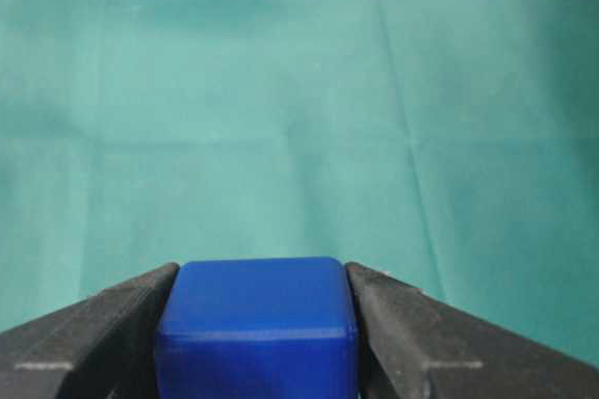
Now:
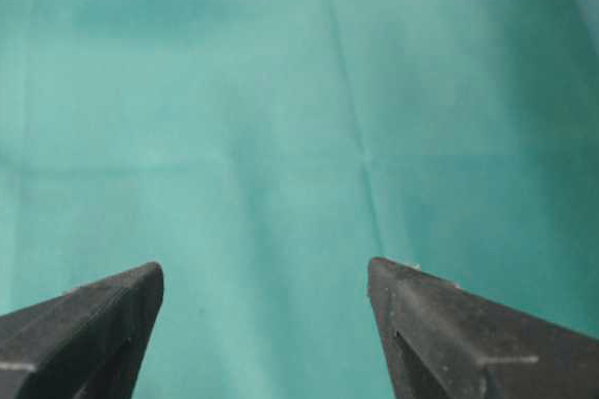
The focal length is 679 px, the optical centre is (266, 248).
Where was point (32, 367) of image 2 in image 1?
on the gripper
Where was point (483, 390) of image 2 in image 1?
on the gripper
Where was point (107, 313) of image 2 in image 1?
on the gripper
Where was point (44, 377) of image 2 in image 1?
on the gripper
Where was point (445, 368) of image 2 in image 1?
on the gripper
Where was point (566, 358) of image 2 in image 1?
on the gripper
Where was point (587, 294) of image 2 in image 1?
out of view
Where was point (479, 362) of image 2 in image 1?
on the gripper
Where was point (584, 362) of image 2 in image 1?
on the gripper
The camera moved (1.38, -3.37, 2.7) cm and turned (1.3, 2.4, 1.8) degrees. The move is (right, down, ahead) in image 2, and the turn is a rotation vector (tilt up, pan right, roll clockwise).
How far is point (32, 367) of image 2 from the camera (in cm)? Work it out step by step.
Match in image 1: it moves with the camera, so can't triangulate
Estimated depth: about 9.2 cm
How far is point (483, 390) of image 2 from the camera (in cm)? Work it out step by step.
Match in image 1: it moves with the camera, so can't triangulate
Estimated depth: about 9.3 cm
